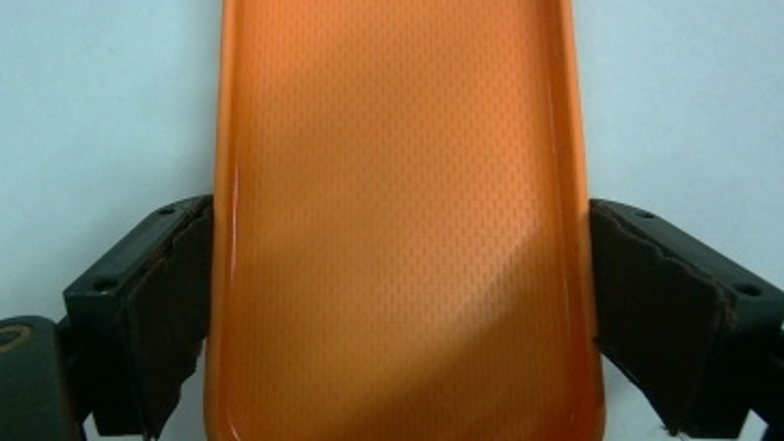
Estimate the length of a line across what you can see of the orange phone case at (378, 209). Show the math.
Physical size ≈ 6.9 cm
Edges: (217, 209), (586, 209)
Size in the image = 586 − 217 = 369 px
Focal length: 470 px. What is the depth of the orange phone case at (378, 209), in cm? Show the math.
Distance = focal length × physical size ÷ size in the image = 470 × 6.9 ÷ 369 = 8.8 cm
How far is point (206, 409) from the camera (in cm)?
8.2
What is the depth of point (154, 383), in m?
0.068
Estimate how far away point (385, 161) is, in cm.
9.3
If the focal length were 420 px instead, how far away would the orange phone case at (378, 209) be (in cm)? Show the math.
Distance = focal length × physical size ÷ size in the image = 420 × 6.9 ÷ 369 = 7.9 cm
